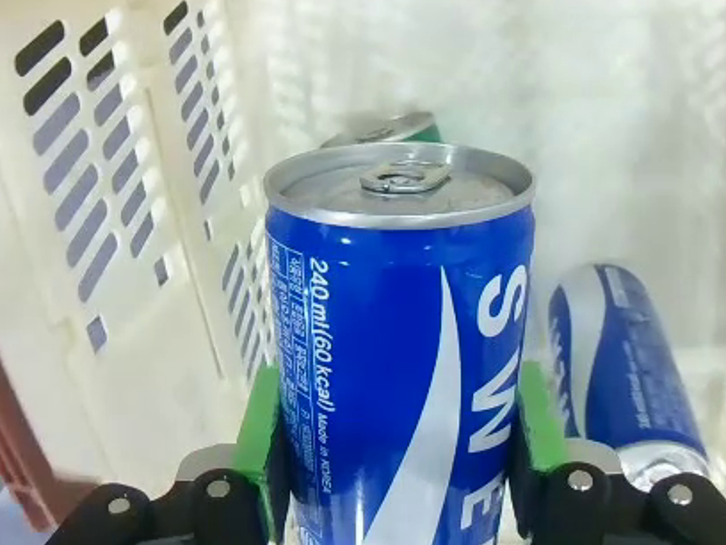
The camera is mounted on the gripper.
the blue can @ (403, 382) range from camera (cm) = 11
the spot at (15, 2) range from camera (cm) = 14
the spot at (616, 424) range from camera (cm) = 20
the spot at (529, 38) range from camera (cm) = 26
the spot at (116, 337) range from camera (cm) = 19
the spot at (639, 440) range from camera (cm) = 19
